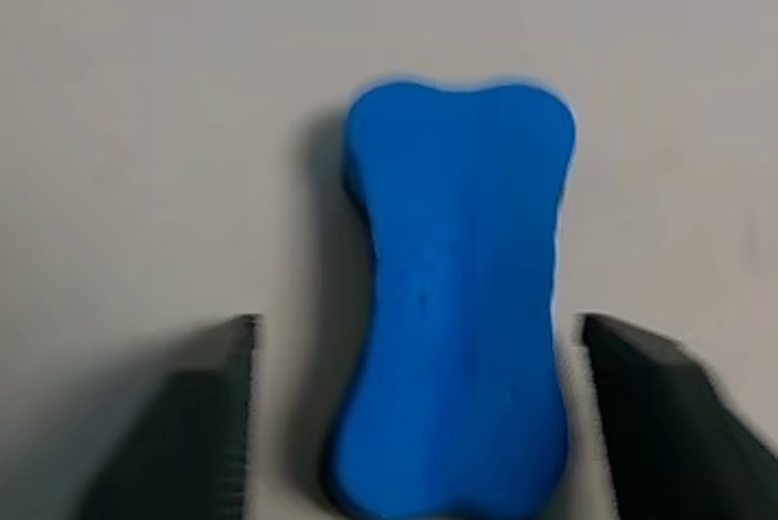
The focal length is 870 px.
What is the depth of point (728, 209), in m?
0.167
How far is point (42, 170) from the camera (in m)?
0.151
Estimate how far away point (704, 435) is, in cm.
9.7
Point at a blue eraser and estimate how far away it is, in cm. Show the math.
Position in the image: (454, 308)
Edge pixels: (445, 516), (455, 88)
Size in pixels = √((455 − 445)² + (516 − 88)²) = 428 px
Real size ≈ 7.2 cm
Distance from the camera = focal length × real size / size in pixels = 870 × 7.2 / 428 = 14.6 cm
